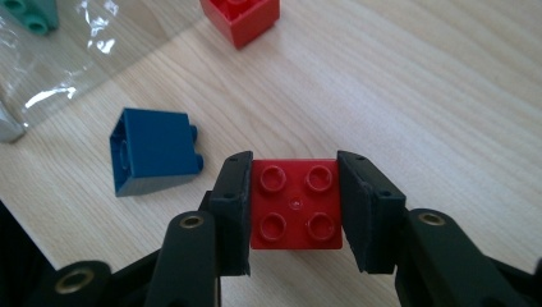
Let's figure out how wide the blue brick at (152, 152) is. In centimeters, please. The real width of the blue brick at (152, 152) is roughly 4.2 centimeters.
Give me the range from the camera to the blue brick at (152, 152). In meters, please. The range from the camera to the blue brick at (152, 152) is 0.117 meters.
